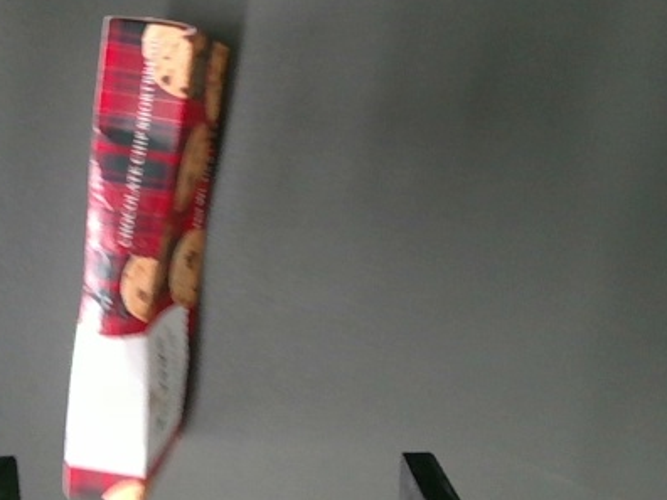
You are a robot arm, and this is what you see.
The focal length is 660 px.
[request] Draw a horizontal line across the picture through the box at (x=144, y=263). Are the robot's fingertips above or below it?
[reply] below
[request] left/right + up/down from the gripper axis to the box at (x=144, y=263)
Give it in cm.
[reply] left by 3.7 cm / up by 2.1 cm
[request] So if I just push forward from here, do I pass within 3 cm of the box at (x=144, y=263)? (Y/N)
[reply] N
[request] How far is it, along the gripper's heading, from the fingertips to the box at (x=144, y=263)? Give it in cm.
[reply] ~14.3 cm
